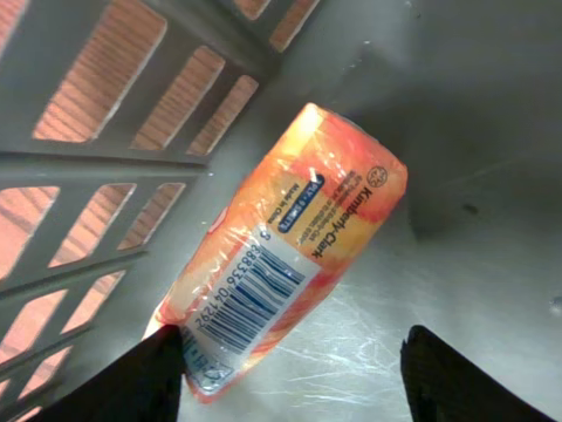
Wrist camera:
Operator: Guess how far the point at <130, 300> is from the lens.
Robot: 0.141 m.
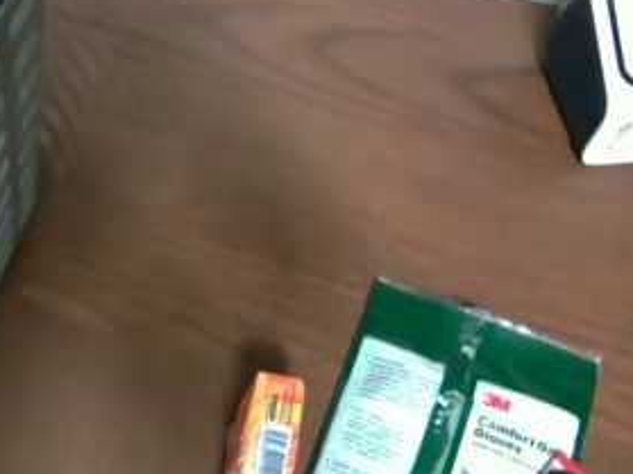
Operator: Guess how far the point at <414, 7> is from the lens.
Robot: 0.601 m.
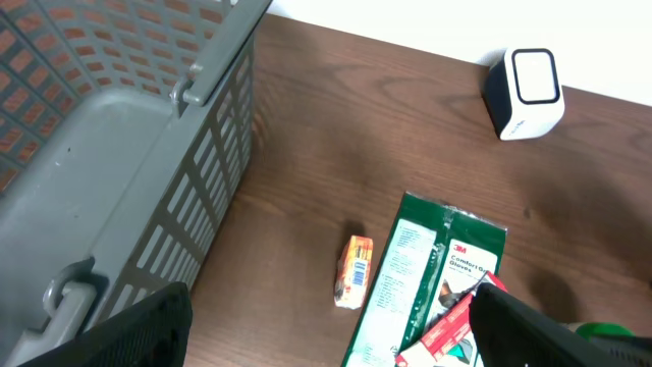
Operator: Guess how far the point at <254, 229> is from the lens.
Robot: 0.420 m.
